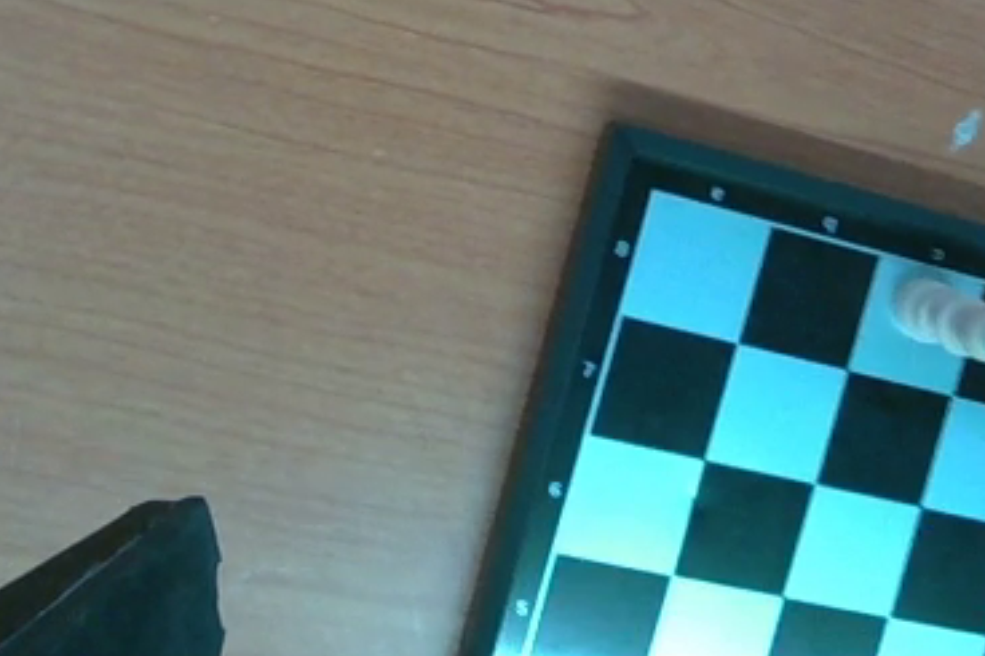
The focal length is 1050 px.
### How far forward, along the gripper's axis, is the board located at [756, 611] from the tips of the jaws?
Approx. 13.3 cm.

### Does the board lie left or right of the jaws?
Right.

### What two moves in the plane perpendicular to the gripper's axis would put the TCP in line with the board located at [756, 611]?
Right by 3.3 cm, down by 14.7 cm.

